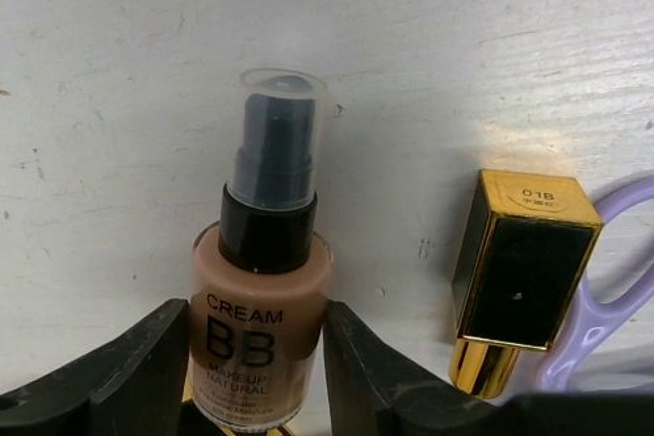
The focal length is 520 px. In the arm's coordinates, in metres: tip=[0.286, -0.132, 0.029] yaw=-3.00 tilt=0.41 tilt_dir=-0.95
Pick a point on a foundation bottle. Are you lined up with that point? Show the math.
Foundation bottle: at (261, 294)
Spot straight below the gripper: (255, 311)
Error right in the picture ≈ 0.007 m
Error up in the picture ≈ 0.022 m
Picture right, in the arm's axes = (cos(yaw), sin(yaw)) = (cos(-3.00), sin(-3.00)) = (-0.990, -0.141)
Picture up, in the arm's axes = (-sin(yaw), cos(yaw)) = (0.141, -0.990)
Move = error right * picture right + error up * picture up = 0.007 * (-0.990, -0.141) + 0.022 * (0.141, -0.990) = (-0.004, -0.023) m
New position = tip + move = (0.286, -0.132) + (-0.004, -0.023) = (0.282, -0.155) m
Length of the move = sqrt((-0.004)^2 + (-0.023)^2) = 0.023 m
Lined up (within 0.02 m)? 0.023 >= 0.02, so no
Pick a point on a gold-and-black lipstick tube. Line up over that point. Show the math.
Gold-and-black lipstick tube: at (519, 268)
Spot straight below the gripper: (255, 311)
Error right in the picture ≈ 0.064 m
Error up in the picture ≈ 0.028 m
Picture right, in the arm's axes = (cos(yaw), sin(yaw)) = (cos(-3.00), sin(-3.00)) = (-0.990, -0.141)
Picture up, in the arm's axes = (-sin(yaw), cos(yaw)) = (0.141, -0.990)
Move = error right * picture right + error up * picture up = 0.064 * (-0.990, -0.141) + 0.028 * (0.141, -0.990) = (-0.059, -0.037) m
New position = tip + move = (0.286, -0.132) + (-0.059, -0.037) = (0.227, -0.169) m
Length of the move = sqrt((-0.059)^2 + (-0.037)^2) = 0.070 m
Lined up before moving (within 0.02 m)? 0.070 >= 0.02, so no
